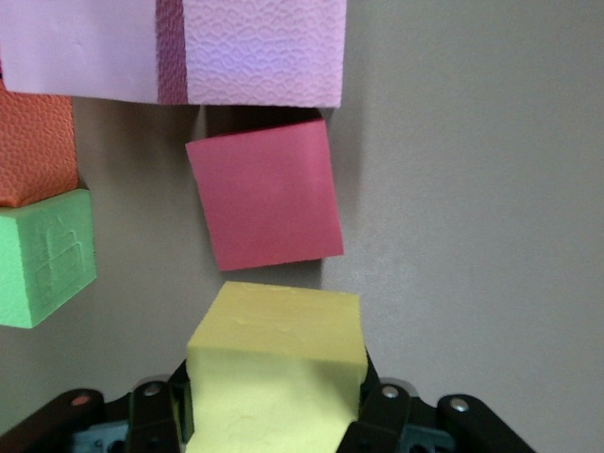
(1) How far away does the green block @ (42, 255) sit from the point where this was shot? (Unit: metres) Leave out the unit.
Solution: 0.188
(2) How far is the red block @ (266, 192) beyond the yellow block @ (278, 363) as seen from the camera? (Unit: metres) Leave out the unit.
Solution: 0.042
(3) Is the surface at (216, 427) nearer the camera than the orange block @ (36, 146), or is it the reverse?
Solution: surface at (216, 427)
